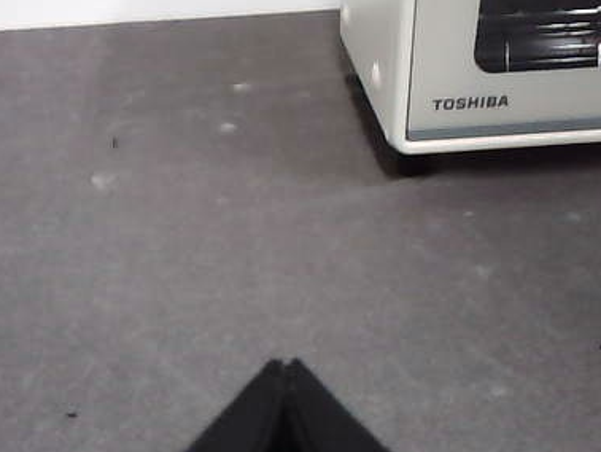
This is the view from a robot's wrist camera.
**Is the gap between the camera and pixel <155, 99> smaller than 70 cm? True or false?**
true

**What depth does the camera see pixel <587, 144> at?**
45.6 cm

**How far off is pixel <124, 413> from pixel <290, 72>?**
35.8 cm

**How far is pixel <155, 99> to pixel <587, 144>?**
29.9 cm

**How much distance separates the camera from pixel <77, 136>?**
48.2 cm

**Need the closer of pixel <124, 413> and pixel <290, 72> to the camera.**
pixel <124, 413>

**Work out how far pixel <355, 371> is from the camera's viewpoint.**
29.3 cm

